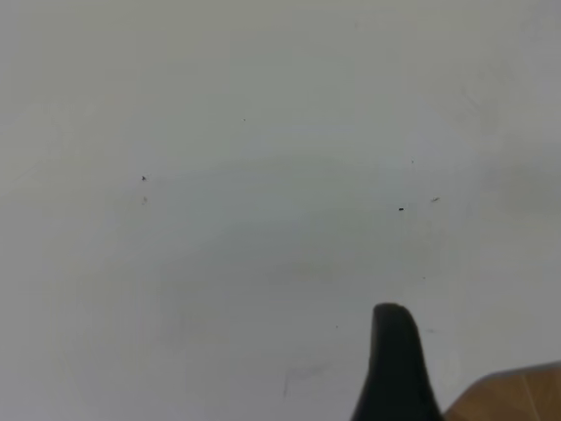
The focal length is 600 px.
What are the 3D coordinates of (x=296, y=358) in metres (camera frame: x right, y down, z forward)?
(0.011, 0.103, 0.416)

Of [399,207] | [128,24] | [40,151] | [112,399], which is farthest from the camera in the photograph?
[128,24]

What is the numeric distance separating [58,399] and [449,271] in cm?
28.8

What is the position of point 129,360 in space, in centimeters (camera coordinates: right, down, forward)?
(-10.5, 10.6, 42.5)

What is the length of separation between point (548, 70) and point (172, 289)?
36.2cm

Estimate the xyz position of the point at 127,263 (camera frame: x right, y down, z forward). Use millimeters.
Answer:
(-116, 40, 460)

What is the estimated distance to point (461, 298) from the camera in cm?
42.5

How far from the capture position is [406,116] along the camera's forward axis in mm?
500

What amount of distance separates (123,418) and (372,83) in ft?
1.08

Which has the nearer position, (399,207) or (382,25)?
(399,207)

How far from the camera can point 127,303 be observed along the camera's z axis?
0.45m

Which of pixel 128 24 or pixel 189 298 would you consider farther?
pixel 128 24

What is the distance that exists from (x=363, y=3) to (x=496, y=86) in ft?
0.49

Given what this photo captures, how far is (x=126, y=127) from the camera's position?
1.702 ft

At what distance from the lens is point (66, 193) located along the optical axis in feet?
1.62

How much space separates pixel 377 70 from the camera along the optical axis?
52.4cm

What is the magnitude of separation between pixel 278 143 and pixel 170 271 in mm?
138

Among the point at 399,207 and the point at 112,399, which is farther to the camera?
the point at 399,207

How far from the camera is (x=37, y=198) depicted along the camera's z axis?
493 millimetres

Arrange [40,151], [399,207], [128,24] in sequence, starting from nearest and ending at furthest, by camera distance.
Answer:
1. [399,207]
2. [40,151]
3. [128,24]

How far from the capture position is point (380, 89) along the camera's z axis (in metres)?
0.52

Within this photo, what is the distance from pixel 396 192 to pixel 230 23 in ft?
0.76

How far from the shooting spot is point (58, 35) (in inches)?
22.57
